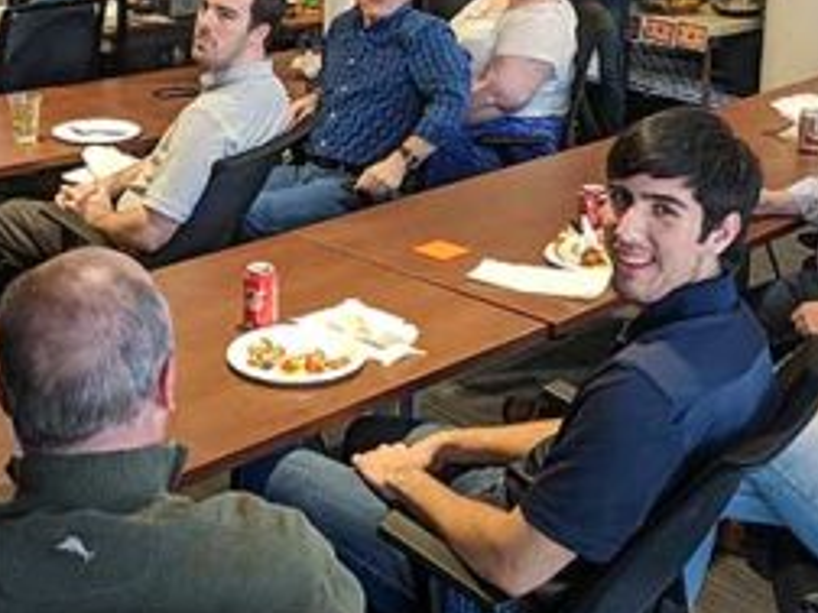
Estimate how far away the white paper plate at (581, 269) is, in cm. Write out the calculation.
Opposite edges: (542, 255), (607, 256)
Actual span ≈ 13.1 cm
Span in pixels = √((607 − 542)² + (256 − 255)²) = 65 px
Focal length ≈ 1450 px
Distance = focal length × actual span ÷ span in pixels = 1450 × 13.1 ÷ 65 = 292.2 cm
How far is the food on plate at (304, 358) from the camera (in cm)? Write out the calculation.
Opposite edges: (247, 348), (346, 366)
Actual span ≈ 16.7 cm
Span in pixels = √((346 − 247)² + (366 − 348)²) = 101 px
Distance = focal length × actual span ÷ span in pixels = 1450 × 16.7 ÷ 101 = 239.8 cm
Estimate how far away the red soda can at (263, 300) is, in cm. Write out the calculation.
Opposite edges: (261, 260), (261, 328)
Actual span ≈ 12.0 cm
Span in pixels = 328 − 260 = 68 px
Distance = focal length × actual span ÷ span in pixels = 1450 × 12.0 ÷ 68 = 255.9 cm
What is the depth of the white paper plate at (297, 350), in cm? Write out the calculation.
Opposite edges: (225, 356), (369, 356)
Actual span ≈ 24.3 cm
Span in pixels = 369 − 225 = 144 px
Distance = focal length × actual span ÷ span in pixels = 1450 × 24.3 ÷ 144 = 244.7 cm
